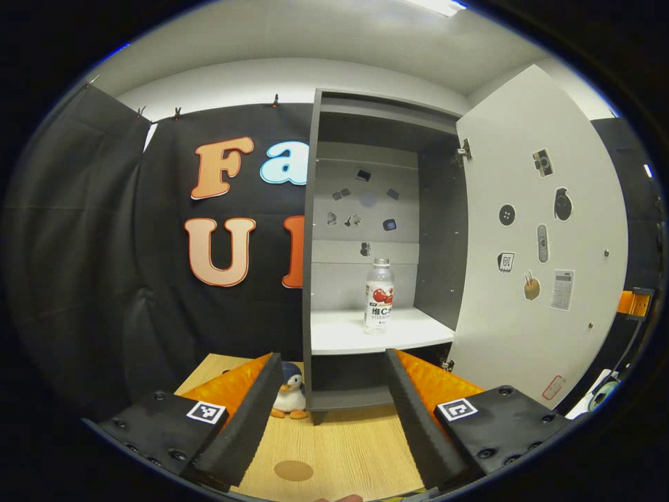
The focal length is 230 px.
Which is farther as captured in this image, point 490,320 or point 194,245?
point 194,245

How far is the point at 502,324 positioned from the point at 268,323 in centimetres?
81.8

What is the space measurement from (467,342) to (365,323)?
0.252 m

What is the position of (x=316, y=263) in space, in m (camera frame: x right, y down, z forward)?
(-0.055, 0.046, 0.687)

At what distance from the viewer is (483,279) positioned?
1.255 feet

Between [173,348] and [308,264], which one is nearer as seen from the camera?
[308,264]

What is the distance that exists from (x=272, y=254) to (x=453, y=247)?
2.080ft

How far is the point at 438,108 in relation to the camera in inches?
15.72

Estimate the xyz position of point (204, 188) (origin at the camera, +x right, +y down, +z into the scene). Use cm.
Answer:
(-55.8, -30.8, 80.8)

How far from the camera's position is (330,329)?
0.526 meters

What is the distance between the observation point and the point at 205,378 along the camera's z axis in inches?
24.32

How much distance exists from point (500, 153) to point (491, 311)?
354 mm

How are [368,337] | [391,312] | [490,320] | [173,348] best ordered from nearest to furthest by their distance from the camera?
[490,320], [368,337], [391,312], [173,348]

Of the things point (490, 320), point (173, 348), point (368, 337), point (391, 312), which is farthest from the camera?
point (173, 348)

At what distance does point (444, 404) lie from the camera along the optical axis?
6.5 centimetres

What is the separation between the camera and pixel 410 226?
71.8 centimetres

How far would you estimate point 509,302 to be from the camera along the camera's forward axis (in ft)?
0.989

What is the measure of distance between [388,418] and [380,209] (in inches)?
30.46

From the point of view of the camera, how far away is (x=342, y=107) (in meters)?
0.401

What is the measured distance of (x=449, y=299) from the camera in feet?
1.701

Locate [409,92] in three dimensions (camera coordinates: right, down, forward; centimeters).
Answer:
(49.5, -117.5, 103.8)

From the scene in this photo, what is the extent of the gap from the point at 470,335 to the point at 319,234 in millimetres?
531

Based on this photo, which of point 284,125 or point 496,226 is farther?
point 284,125
